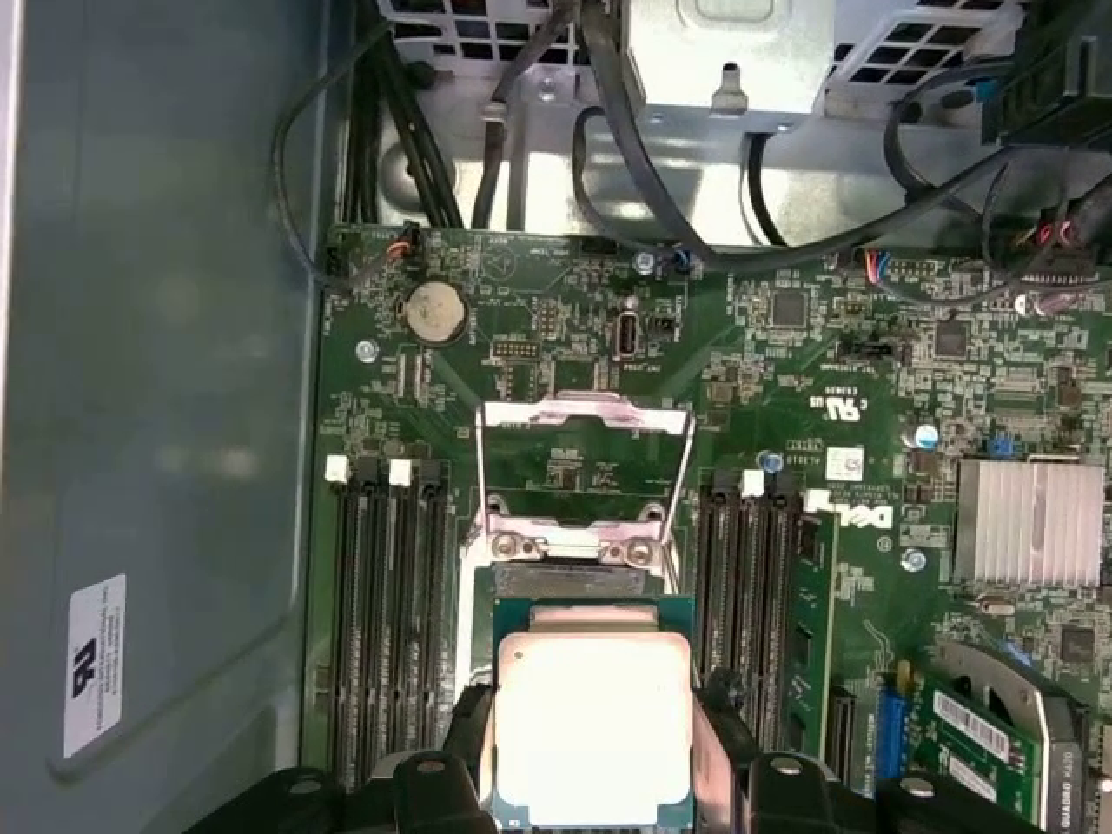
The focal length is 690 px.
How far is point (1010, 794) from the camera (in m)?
0.179
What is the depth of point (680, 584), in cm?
23.9
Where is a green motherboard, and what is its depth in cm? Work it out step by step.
Position in the image: (836, 403)
Edges: (311, 505), (957, 525)
Size in the image = √((957 − 311)² + (525 − 505)²) = 646 px
Physical size ≈ 22.7 cm
Depth = focal length × physical size / size in the image = 690 × 22.7 / 646 = 24.2 cm
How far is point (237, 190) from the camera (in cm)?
17.3
